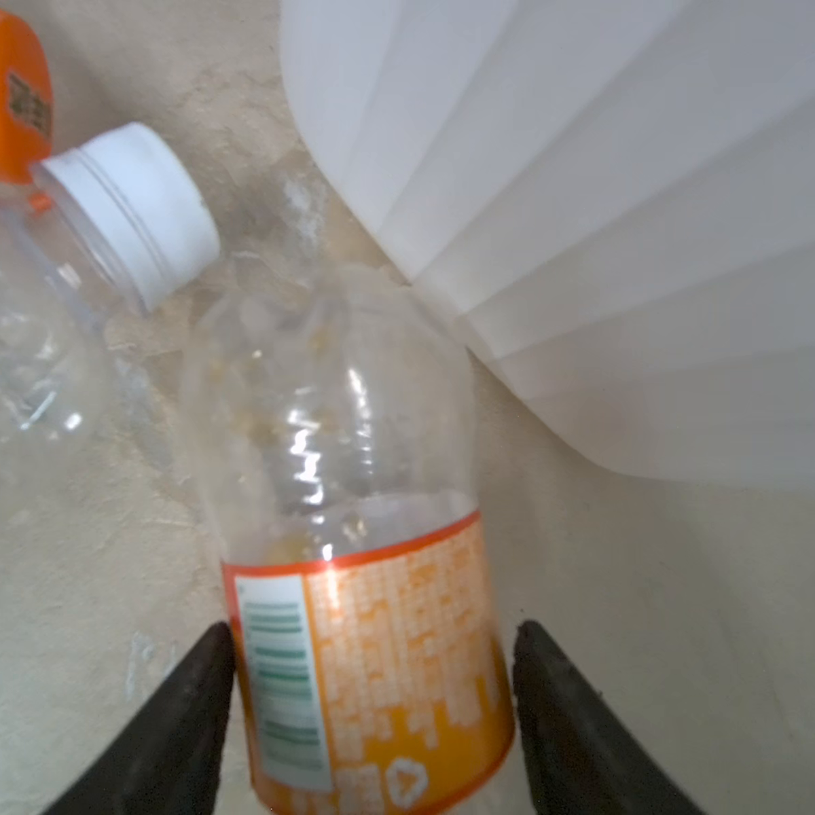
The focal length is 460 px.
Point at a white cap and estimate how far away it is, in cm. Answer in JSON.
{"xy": [126, 179], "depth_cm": 8.8}
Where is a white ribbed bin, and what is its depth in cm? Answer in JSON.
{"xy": [705, 208], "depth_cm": 6.6}
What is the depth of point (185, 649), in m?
0.117
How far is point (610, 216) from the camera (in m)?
0.078
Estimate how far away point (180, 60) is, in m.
0.136
